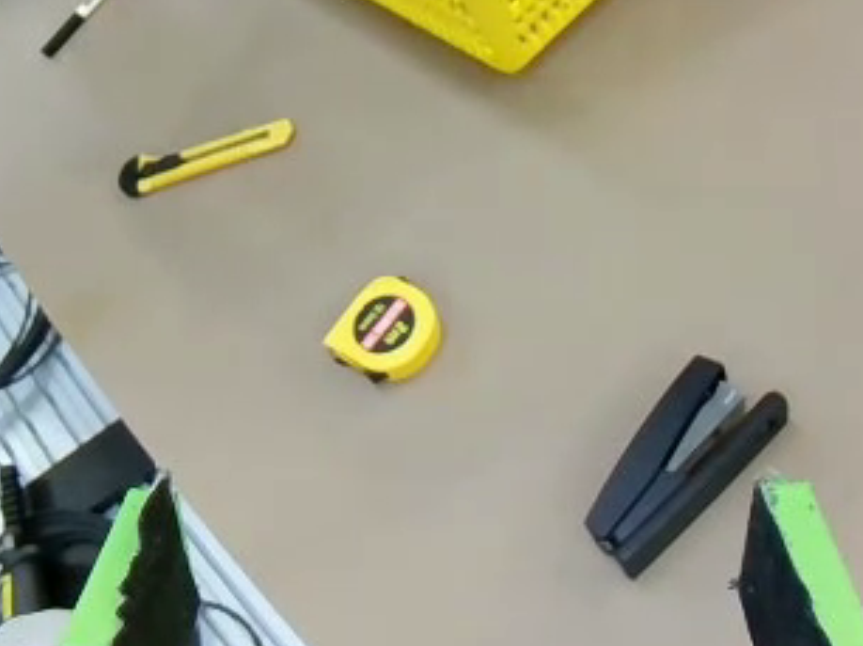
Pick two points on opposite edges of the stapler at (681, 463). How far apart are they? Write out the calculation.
True size ~ 5.1 cm
Edges: (643, 427), (715, 495)
Size in the image = sqrt((715 - 643)**2 + (495 - 427)**2) = 99 px
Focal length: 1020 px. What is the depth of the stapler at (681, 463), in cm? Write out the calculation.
Distance = focal length * true size / size in the image = 1020 * 5.1 / 99 = 52.5 cm
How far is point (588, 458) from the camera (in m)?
0.545
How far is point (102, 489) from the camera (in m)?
0.771
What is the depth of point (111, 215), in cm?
75.5
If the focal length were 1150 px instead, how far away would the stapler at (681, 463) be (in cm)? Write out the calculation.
Distance = focal length * true size / size in the image = 1150 * 5.1 / 99 = 59.2 cm
